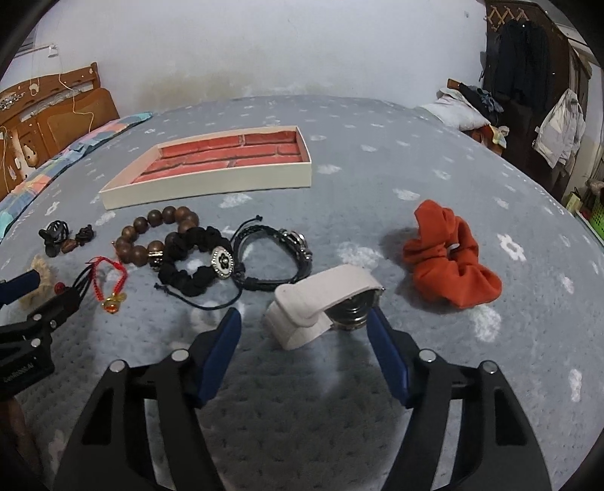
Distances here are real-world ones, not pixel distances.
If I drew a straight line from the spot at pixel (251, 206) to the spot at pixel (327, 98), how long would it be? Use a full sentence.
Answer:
The distance separating the spot at pixel (251, 206) and the spot at pixel (327, 98) is roughly 126.1 centimeters.
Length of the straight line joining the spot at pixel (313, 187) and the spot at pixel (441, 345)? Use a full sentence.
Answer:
The Euclidean distance from the spot at pixel (313, 187) to the spot at pixel (441, 345) measures 23.1 centimeters.
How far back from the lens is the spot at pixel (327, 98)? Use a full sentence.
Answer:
The distance from the camera to the spot at pixel (327, 98) is 117.0 centimeters.
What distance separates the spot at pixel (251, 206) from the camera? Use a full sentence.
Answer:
By my estimate, the spot at pixel (251, 206) is 25.6 centimeters from the camera.
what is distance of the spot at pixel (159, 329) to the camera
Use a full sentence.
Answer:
The range from the camera to the spot at pixel (159, 329) is 13.3 centimeters.
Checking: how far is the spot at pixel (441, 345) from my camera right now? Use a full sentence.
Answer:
The spot at pixel (441, 345) lies at roughly 12.9 centimeters from the camera.
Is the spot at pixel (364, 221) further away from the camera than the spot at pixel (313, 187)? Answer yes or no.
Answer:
No.
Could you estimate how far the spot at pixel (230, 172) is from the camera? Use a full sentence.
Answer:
The camera is separated from the spot at pixel (230, 172) by 26.7 centimeters.
